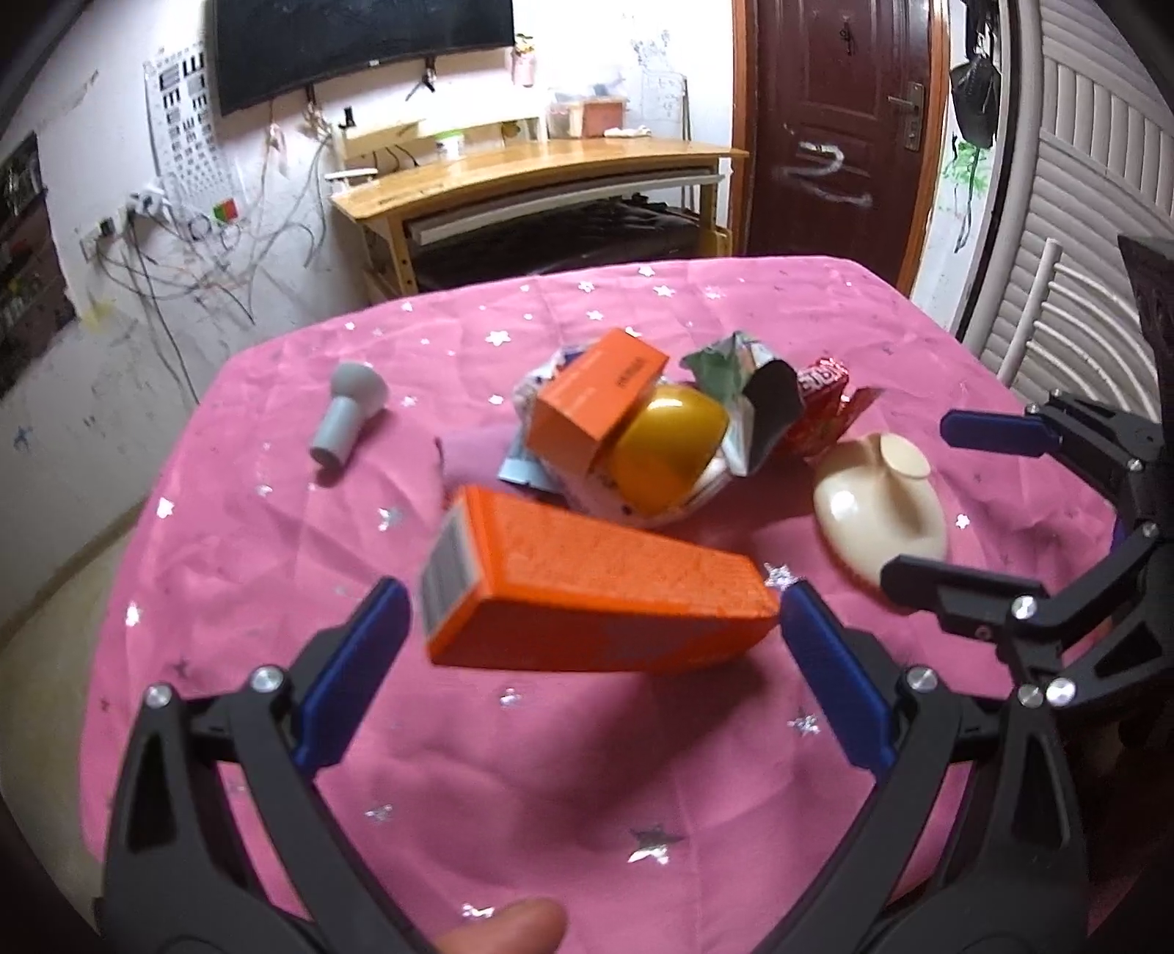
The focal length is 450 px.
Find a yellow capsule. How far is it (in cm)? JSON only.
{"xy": [668, 448], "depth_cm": 12.6}
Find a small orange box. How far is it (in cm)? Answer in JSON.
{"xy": [595, 404], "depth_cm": 13.3}
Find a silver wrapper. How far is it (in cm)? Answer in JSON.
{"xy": [742, 397], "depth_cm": 13.7}
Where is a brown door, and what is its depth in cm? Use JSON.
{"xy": [837, 125], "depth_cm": 117.2}
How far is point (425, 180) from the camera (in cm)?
85.6
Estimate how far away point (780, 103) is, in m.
1.30
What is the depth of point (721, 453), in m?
0.14
